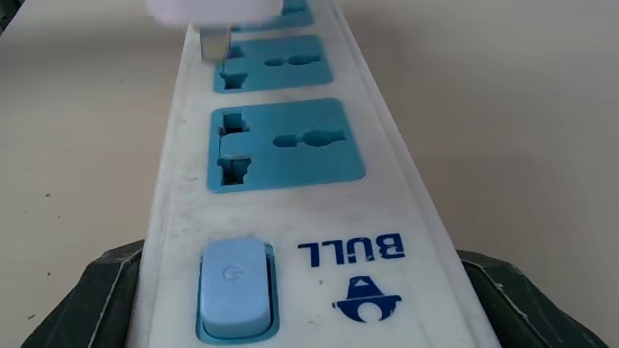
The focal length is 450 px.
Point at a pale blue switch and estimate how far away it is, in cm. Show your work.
Location: (235, 309)
Opposite edges: (201, 290), (268, 286)
Size in the image = √((268 − 201)² + (290 − 286)²) = 67 px
Actual size ≈ 1.0 cm
Depth = focal length × actual size / size in the image = 450 × 1.0 / 67 = 6.7 cm
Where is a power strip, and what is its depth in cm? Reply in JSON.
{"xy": [290, 185], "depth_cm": 8.6}
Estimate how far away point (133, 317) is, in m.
0.070
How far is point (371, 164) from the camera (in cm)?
8.9
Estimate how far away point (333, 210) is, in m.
0.081
